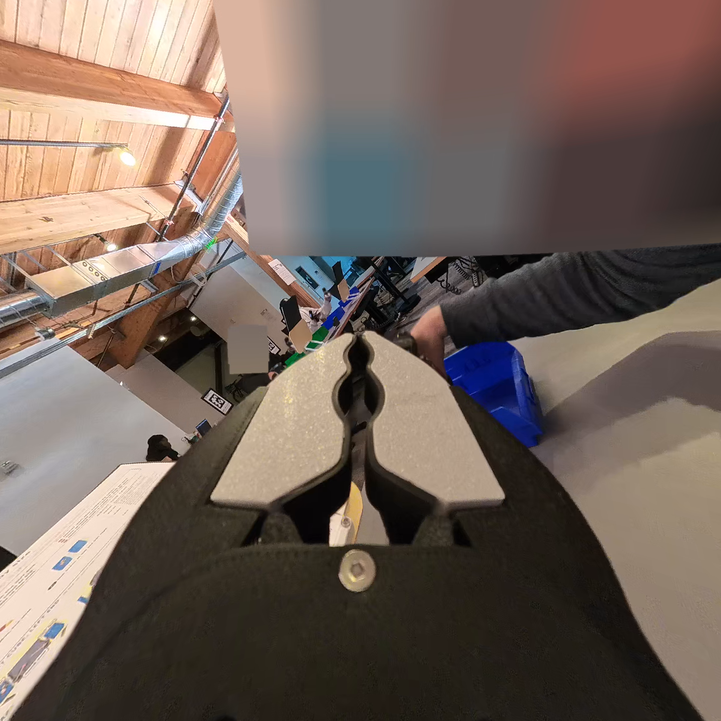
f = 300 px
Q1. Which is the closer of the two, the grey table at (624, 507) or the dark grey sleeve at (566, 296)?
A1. The grey table, I think.

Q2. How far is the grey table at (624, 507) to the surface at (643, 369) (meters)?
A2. ~0.208 meters

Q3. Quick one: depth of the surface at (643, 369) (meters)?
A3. Estimated at 0.427 meters.

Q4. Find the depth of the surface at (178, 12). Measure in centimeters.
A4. Around 245.8 centimeters.

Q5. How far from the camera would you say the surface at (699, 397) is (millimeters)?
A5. Roughly 353 millimeters.

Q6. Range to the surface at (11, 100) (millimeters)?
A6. 1763 millimeters.

